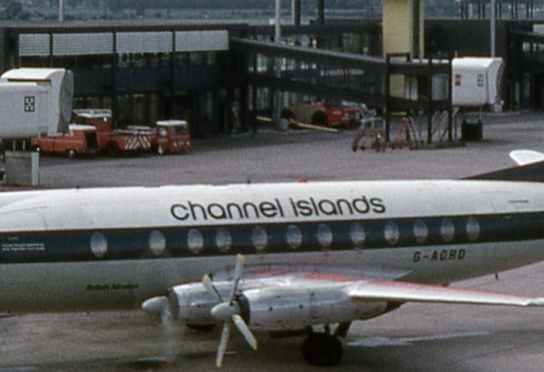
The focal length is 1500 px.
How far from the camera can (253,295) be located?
1429 inches

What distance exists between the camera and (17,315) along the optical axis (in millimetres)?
42332

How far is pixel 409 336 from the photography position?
1646 inches

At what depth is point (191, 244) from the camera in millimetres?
38933

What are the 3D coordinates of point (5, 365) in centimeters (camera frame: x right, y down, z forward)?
(-680, 458, 3824)

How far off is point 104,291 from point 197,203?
348 cm

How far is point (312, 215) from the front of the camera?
133ft

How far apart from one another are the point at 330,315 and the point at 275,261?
3465 mm

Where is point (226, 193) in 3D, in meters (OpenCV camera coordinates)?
(-1.22, 0.20, 40.49)

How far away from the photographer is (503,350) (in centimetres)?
4002

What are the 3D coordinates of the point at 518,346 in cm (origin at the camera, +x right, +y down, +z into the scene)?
(669, 435, 4055)

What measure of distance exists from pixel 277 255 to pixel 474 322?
7.44 metres

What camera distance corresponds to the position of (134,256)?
126 feet

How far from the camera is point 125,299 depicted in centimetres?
3891

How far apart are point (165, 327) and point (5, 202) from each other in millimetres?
6417

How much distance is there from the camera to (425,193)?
138ft

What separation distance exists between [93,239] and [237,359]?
4.81m

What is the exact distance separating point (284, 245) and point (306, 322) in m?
3.66
